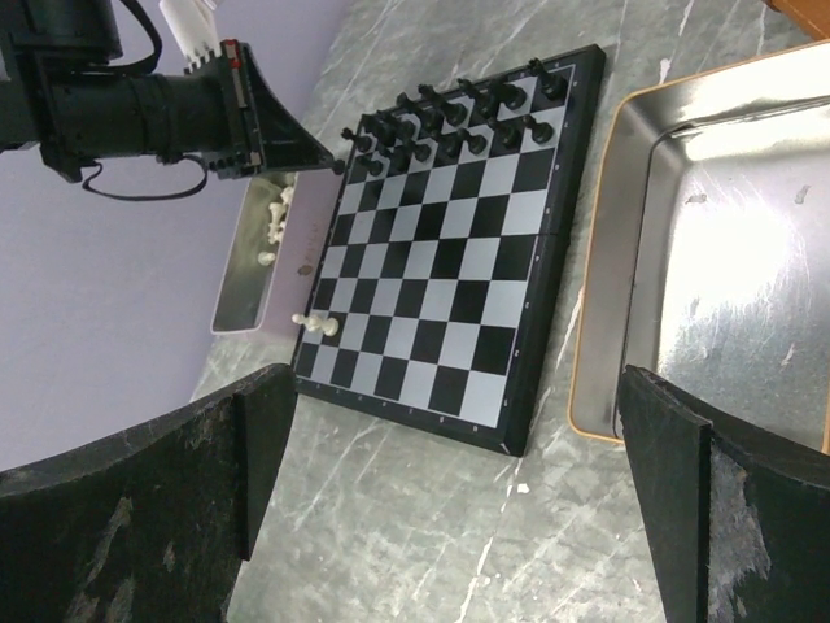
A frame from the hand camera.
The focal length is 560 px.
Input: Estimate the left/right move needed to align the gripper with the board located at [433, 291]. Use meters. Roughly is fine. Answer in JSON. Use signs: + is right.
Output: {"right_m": -0.03}
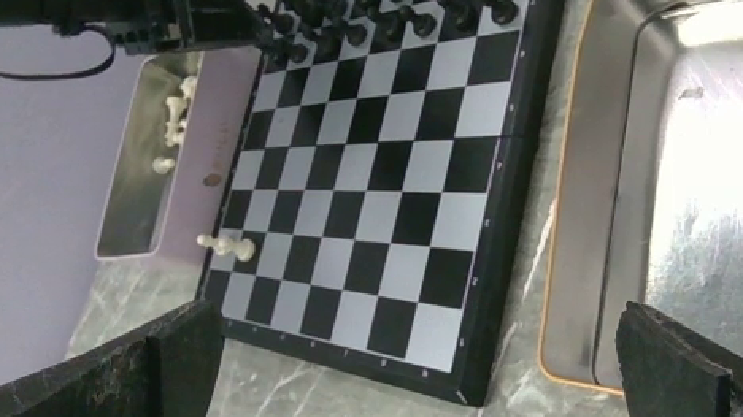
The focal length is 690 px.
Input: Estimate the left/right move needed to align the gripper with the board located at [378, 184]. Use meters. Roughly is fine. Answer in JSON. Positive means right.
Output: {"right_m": -0.04}
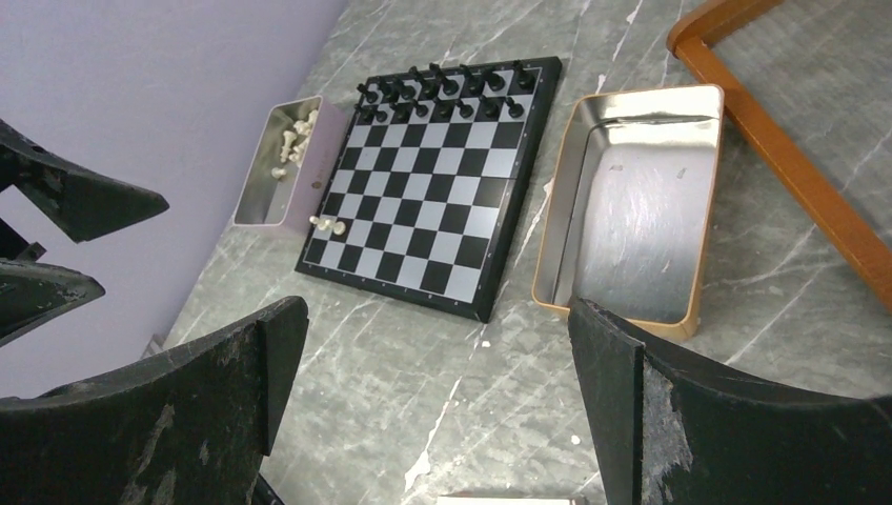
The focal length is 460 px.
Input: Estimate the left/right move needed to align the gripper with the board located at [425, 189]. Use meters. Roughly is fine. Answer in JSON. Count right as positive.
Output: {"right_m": -0.03}
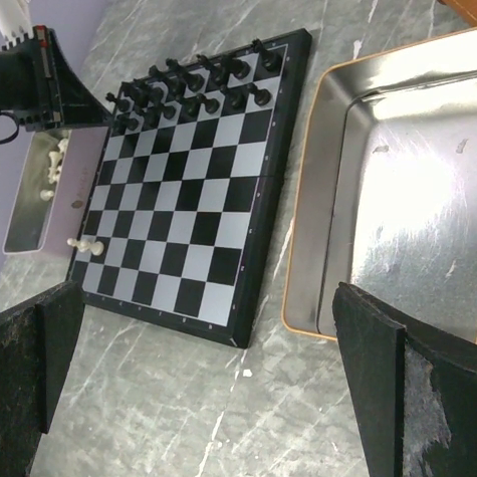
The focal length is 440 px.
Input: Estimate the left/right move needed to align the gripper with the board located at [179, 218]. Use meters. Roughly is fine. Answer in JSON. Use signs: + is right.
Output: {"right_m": -0.04}
